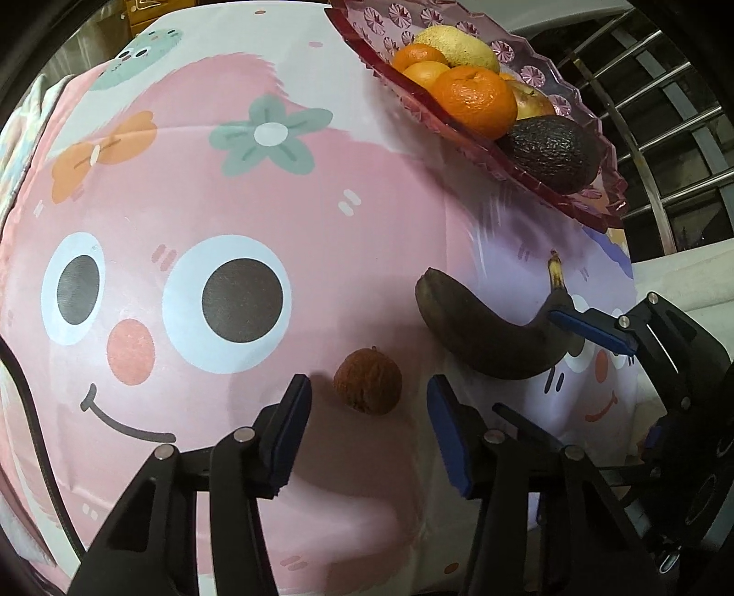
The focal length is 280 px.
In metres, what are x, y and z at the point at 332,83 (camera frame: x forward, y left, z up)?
(0.159, 0.024, 0.170)

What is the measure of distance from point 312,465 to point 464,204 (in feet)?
0.596

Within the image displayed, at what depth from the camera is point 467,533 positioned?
0.143m

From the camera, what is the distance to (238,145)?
0.444 feet

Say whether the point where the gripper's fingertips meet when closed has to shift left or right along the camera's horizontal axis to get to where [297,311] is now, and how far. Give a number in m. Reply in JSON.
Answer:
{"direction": "left", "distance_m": 0.033}

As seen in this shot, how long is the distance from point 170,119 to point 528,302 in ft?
0.927

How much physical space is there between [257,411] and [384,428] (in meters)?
0.065

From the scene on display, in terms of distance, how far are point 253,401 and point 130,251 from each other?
0.349 feet

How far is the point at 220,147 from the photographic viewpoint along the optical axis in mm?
132

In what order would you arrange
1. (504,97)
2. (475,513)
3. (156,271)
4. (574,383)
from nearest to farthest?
1. (504,97)
2. (156,271)
3. (475,513)
4. (574,383)

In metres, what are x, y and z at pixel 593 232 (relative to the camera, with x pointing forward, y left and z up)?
(0.225, -0.249, 0.085)

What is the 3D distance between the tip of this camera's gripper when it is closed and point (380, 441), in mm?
35

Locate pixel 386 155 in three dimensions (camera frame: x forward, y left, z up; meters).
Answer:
(0.161, -0.014, 0.099)

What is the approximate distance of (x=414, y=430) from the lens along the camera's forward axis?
0.142 m

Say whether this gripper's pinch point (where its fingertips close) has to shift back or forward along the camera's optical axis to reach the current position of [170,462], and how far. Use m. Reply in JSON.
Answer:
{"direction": "back", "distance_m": 0.072}

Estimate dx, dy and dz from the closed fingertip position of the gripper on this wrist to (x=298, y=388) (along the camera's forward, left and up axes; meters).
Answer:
(-0.028, 0.025, 0.005)

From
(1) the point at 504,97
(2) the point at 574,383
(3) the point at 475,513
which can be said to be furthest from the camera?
(2) the point at 574,383

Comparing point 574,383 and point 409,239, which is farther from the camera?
point 574,383

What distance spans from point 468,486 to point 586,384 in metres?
0.215

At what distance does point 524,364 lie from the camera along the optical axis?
137 mm

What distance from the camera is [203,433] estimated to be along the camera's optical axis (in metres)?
0.113

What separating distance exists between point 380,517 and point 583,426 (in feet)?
0.655

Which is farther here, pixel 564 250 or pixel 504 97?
pixel 564 250

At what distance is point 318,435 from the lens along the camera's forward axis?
0.422 feet

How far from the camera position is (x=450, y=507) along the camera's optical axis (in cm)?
14.2

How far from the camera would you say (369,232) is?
15.0cm

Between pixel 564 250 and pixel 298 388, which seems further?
pixel 564 250
